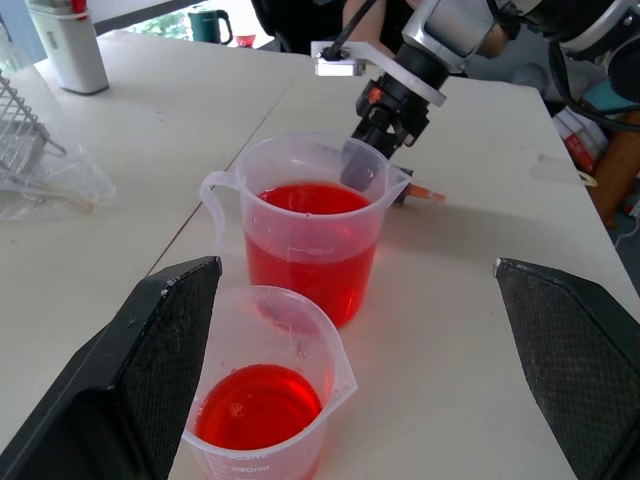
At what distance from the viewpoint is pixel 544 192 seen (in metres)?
0.42

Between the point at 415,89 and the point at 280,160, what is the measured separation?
115mm

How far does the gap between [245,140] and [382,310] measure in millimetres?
274

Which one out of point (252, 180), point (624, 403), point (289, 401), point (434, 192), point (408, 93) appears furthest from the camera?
point (434, 192)

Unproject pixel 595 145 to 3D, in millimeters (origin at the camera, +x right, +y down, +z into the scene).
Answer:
(952, -331, 1342)

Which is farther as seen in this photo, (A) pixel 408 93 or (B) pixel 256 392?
(A) pixel 408 93

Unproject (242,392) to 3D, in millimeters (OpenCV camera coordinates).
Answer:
(-41, 80, 208)

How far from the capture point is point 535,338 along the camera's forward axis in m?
0.08

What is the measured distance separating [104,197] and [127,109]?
0.621 ft

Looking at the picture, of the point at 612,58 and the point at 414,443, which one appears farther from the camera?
the point at 612,58

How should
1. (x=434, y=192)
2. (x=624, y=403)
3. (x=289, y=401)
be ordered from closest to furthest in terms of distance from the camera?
(x=624, y=403)
(x=289, y=401)
(x=434, y=192)

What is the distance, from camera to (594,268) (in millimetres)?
343

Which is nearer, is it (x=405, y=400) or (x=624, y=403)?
(x=624, y=403)

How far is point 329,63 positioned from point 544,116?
0.42 meters

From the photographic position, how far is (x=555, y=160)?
47.7 cm

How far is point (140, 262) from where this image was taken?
31.0cm

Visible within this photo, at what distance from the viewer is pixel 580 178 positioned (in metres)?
0.45

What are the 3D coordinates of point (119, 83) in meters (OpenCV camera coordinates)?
(-0.282, -0.223, 0.551)

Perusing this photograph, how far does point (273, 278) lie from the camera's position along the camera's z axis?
24.6 cm

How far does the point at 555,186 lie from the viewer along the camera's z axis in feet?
1.43

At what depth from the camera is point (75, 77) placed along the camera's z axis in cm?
50.3

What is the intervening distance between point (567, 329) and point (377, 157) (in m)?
0.20

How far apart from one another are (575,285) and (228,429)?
0.18m
